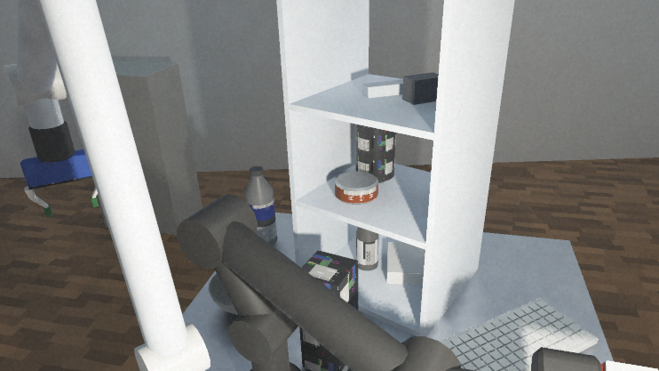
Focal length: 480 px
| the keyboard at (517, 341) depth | 83.5 centimetres |
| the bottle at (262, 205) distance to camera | 111.2 centimetres |
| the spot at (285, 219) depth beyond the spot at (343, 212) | 38.9 centimetres |
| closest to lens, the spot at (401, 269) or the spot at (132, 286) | the spot at (132, 286) |
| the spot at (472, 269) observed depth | 102.3 centimetres |
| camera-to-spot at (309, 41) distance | 85.9 centimetres |
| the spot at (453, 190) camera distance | 79.9 centimetres |
